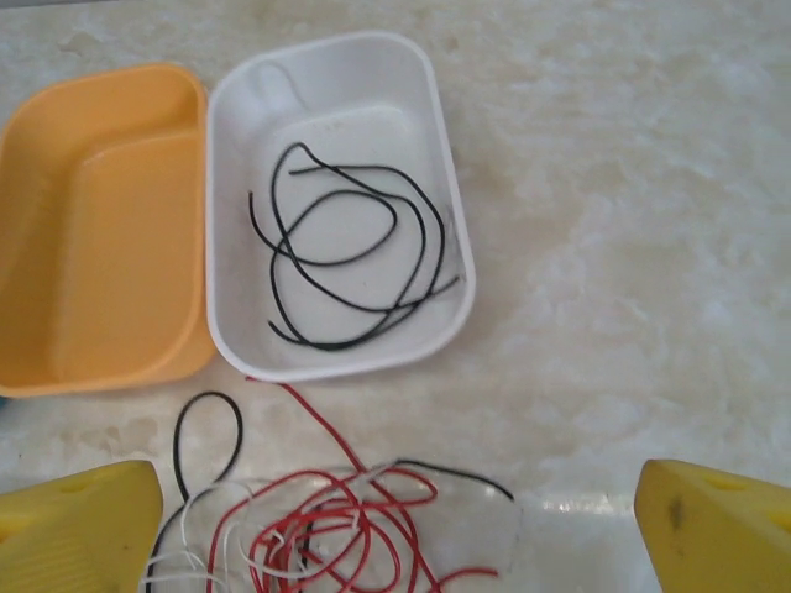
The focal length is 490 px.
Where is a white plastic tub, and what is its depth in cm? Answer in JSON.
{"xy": [355, 95], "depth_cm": 39.2}
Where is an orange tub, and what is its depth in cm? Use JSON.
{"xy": [103, 289], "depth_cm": 38.1}
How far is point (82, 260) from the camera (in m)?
0.39
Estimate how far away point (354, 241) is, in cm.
36.7
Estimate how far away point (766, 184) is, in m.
0.34
